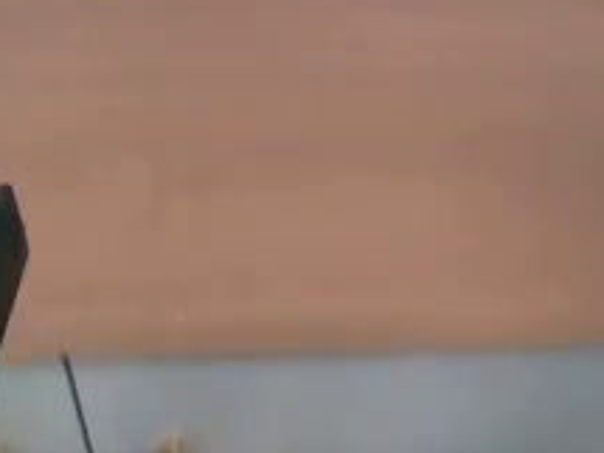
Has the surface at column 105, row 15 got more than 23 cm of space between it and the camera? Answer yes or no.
yes
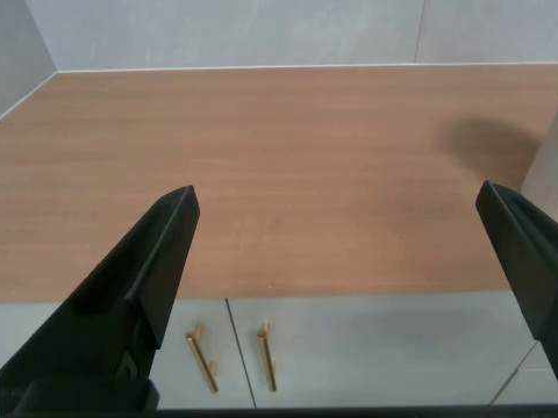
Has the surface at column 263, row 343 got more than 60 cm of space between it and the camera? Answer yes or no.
no
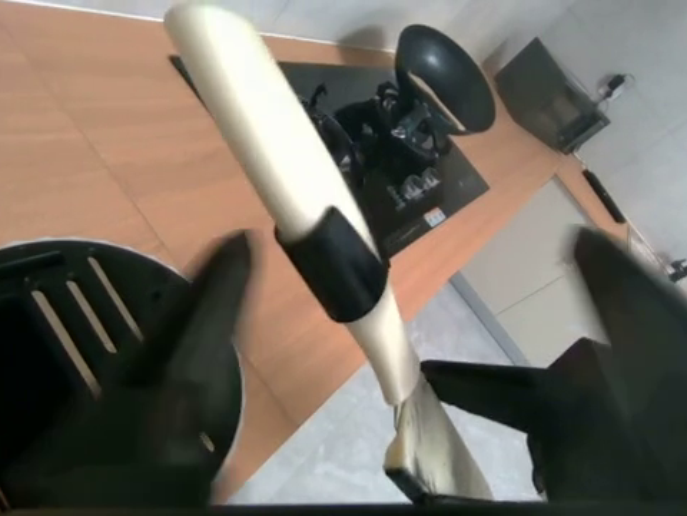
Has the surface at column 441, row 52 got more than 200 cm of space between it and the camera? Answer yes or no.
no
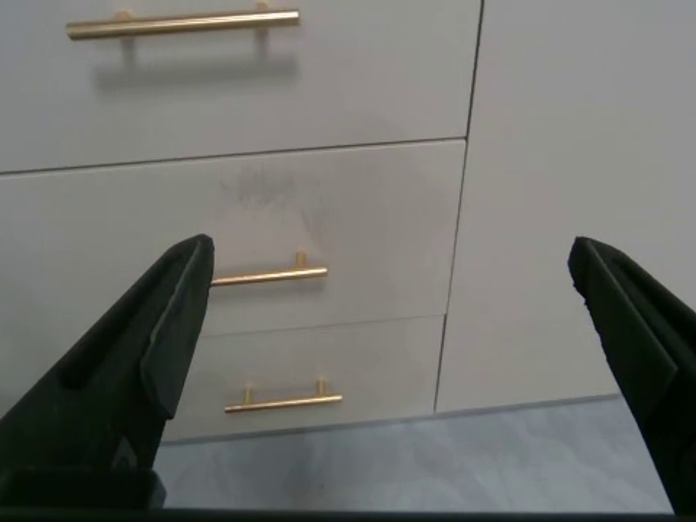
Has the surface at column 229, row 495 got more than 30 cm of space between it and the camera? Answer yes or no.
yes
